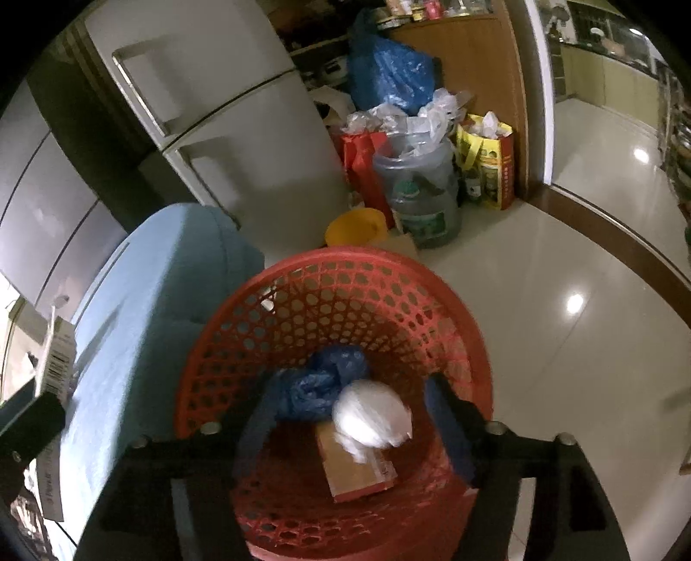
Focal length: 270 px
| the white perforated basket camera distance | White perforated basket not found |
| distance point [318, 126] to the yellow bowl at [356, 227] | 401 millimetres |
| brown carton (x, y) | [354, 471] |
| nearer the camera, point [334, 344] or point [297, 200] | Point [334, 344] |
| camera depth of the white paper ball | 194 millimetres |
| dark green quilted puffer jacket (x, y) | Dark green quilted puffer jacket not visible |
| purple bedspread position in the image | Not in frame |
